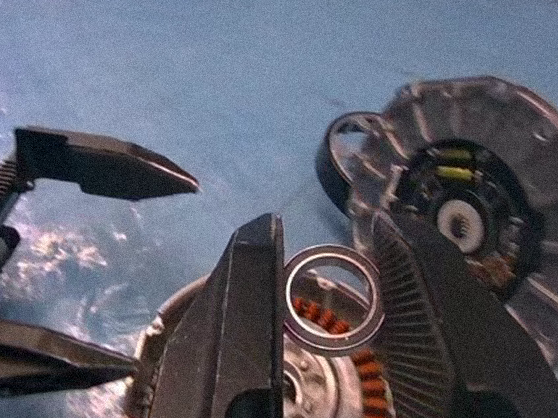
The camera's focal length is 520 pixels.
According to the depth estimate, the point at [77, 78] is 35 cm from the camera.
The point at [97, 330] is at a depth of 22 cm.
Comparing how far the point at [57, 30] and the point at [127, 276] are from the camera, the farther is the point at [57, 30].
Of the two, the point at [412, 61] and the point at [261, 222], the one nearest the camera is the point at [261, 222].
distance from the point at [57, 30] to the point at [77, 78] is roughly 8 cm
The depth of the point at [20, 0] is 42 cm.
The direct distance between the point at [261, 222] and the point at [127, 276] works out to 16 cm.
